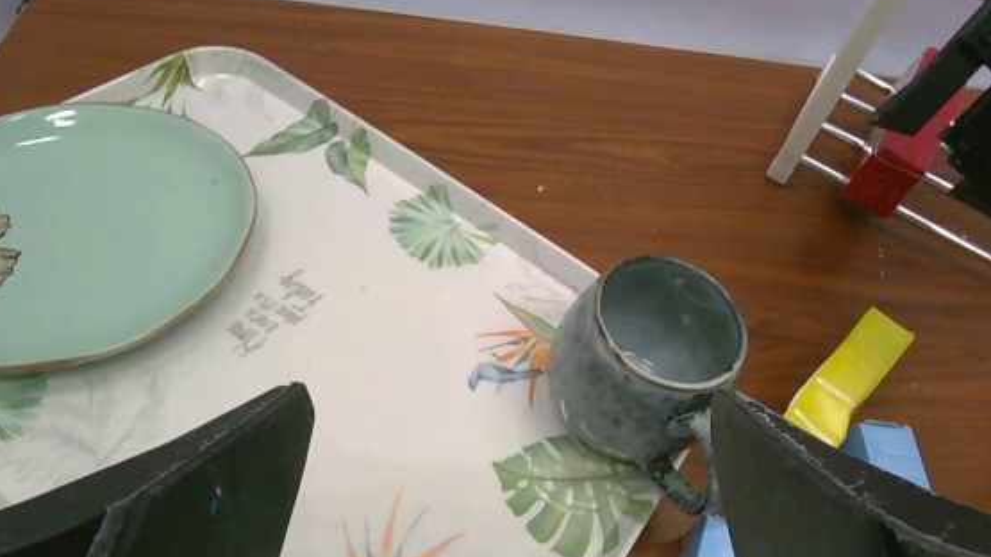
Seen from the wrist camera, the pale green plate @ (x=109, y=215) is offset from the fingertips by 0.248 metres to the left.
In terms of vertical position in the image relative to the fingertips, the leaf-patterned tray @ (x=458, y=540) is further down.
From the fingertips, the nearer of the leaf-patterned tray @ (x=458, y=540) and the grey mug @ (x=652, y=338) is the leaf-patterned tray.
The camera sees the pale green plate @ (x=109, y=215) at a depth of 0.406 metres.
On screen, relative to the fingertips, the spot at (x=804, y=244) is higher.
